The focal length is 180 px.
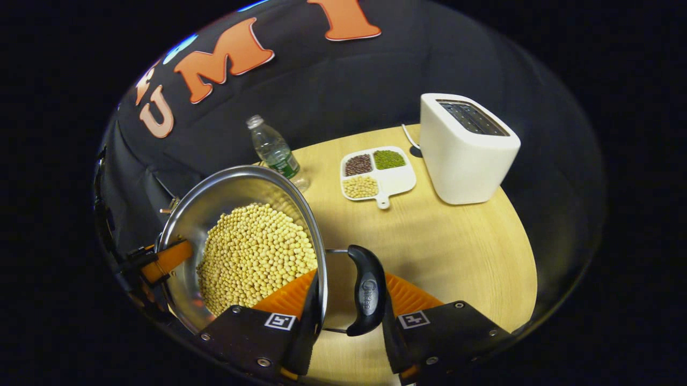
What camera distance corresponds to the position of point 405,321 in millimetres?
61

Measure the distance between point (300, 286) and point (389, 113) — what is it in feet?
1.850

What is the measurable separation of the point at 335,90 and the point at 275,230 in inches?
17.78

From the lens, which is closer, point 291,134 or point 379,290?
point 379,290

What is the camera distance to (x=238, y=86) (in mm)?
333

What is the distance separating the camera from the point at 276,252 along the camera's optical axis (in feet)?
0.607

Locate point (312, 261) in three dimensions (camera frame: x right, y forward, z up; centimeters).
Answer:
(-3.4, 16.9, -7.7)

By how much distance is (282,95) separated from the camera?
405mm

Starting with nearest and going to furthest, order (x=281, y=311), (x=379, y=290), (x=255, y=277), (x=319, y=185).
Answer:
(x=281, y=311), (x=379, y=290), (x=255, y=277), (x=319, y=185)

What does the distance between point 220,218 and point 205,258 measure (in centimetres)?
8.4

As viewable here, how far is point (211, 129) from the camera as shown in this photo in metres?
0.438

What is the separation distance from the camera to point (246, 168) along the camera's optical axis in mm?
190

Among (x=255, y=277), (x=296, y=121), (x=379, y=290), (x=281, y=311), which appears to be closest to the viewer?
(x=281, y=311)

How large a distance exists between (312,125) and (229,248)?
0.479 metres

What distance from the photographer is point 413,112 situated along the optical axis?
0.472m

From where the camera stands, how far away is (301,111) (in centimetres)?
46.8

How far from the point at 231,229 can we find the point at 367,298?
8.66 inches

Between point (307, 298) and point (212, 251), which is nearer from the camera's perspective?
point (307, 298)

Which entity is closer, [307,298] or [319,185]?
[307,298]

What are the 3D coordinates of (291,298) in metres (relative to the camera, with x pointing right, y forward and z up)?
(-0.034, 0.089, -0.075)

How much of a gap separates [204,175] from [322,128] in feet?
1.974

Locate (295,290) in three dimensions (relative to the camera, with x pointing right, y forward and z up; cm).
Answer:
(-3.4, 10.0, -7.4)

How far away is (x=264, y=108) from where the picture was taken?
434mm
